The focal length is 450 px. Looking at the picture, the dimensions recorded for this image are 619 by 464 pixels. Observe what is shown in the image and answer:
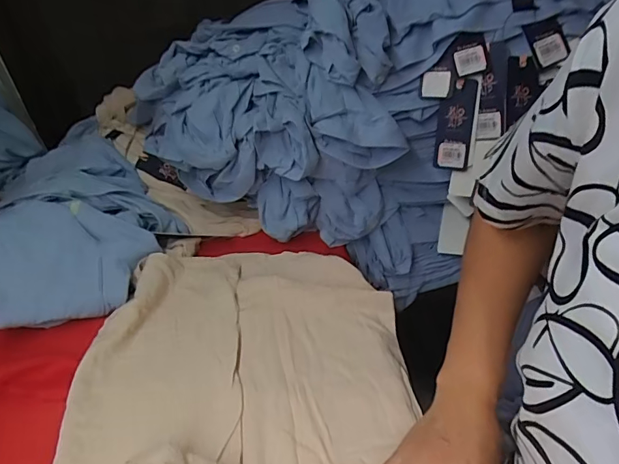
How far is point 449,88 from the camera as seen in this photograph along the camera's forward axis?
562 mm

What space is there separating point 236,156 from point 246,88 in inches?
3.64

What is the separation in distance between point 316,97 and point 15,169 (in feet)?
2.085

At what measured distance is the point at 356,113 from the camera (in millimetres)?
576

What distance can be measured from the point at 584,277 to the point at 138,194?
608mm

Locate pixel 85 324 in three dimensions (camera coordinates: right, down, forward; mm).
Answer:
(-272, 113, 560)

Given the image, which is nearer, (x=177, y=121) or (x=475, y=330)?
(x=475, y=330)

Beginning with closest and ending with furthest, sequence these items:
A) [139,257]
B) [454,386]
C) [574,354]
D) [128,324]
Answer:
[574,354]
[454,386]
[128,324]
[139,257]

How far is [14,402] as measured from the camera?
18.72 inches

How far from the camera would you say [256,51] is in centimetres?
60.5

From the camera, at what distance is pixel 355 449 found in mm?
412

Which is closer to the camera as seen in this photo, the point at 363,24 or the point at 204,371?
the point at 204,371

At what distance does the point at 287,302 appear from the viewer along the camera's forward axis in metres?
0.554

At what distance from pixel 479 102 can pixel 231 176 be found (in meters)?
0.337

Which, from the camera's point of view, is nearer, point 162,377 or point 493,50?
point 162,377

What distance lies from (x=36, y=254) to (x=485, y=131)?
0.579 metres

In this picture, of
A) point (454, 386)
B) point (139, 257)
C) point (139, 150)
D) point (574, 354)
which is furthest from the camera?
point (139, 150)

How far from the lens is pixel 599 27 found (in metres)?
0.229

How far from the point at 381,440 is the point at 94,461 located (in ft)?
0.851

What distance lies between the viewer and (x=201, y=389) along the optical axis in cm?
47.3

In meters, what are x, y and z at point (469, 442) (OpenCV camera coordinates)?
(0.129, 0.169, 0.357)

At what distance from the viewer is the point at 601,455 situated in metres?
0.193

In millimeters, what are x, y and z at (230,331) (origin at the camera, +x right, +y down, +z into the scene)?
(-93, 117, 536)
